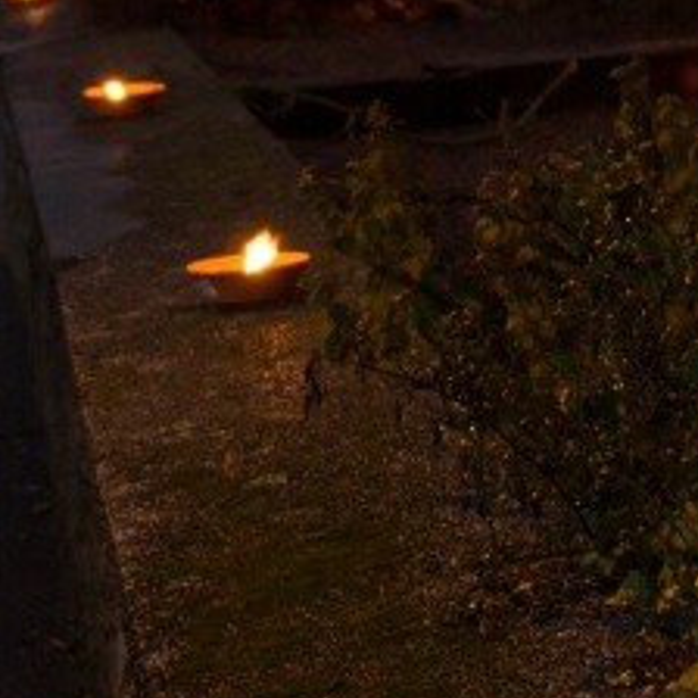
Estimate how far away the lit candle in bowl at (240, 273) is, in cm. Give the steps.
Opposite edges: (206, 297), (309, 253)
Real size ≈ 24.1 cm
Size in pixels = √((309 − 206)² + (297 − 253)²) = 112 px
Focal length ≈ 2900 px
Distance from the camera = focal length × real size ÷ size in pixels = 2900 × 24.1 ÷ 112 = 624.0 cm
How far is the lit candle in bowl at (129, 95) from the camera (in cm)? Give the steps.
Opposite edges: (80, 95), (166, 95)
Real size ≈ 29.7 cm
Size in pixels = 166 − 80 = 86 px
Distance from the camera = focal length × real size ÷ size in pixels = 2900 × 29.7 ÷ 86 = 1001.5 cm
